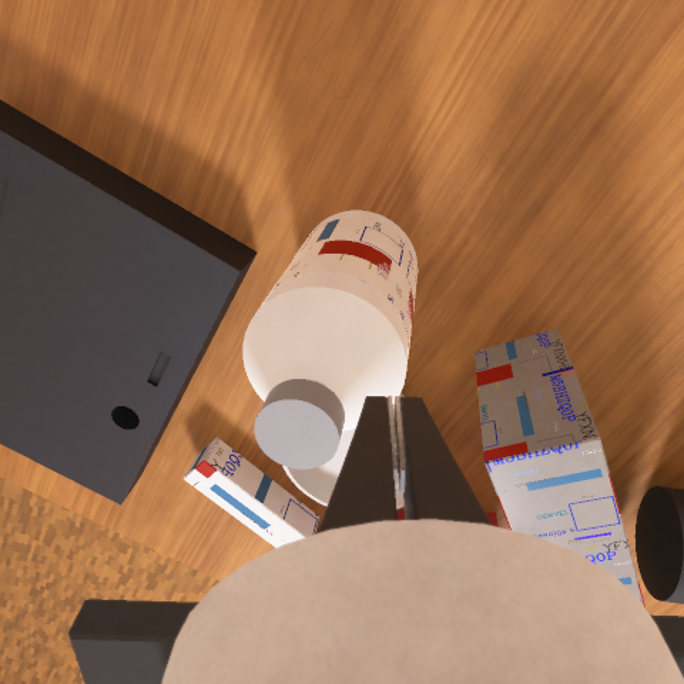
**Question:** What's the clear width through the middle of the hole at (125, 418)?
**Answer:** 2 cm.

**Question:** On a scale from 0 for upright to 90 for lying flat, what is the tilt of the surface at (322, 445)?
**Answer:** 90°.

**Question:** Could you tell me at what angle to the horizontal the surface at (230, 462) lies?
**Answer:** 90°.

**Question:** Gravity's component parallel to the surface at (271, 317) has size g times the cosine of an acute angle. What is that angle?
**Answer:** 34°.

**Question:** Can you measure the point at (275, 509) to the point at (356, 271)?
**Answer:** 23 cm.

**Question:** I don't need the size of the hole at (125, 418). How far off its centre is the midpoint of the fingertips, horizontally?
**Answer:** 23 cm.

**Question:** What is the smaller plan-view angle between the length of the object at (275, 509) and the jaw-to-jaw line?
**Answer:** 42°.

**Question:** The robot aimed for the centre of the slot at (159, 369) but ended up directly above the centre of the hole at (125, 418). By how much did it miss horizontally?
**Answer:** 5 cm.

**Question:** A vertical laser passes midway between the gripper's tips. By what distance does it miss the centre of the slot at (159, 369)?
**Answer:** 19 cm.

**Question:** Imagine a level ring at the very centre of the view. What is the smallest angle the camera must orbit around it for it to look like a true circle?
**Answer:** 30°.

